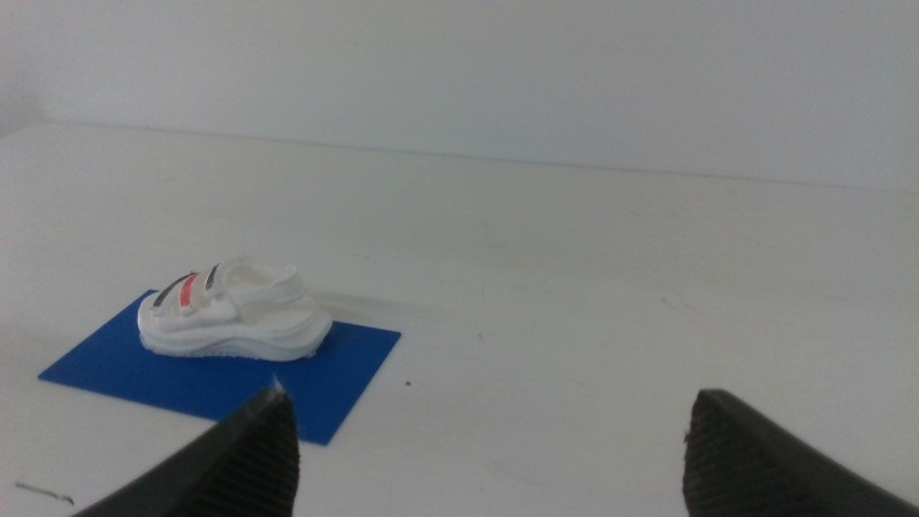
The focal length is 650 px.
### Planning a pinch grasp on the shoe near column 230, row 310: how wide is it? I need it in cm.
6.0 centimetres

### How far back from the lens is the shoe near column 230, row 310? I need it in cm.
37.6 centimetres

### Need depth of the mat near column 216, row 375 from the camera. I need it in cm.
38.4 centimetres

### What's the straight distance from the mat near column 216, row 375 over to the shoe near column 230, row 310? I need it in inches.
1.6 inches

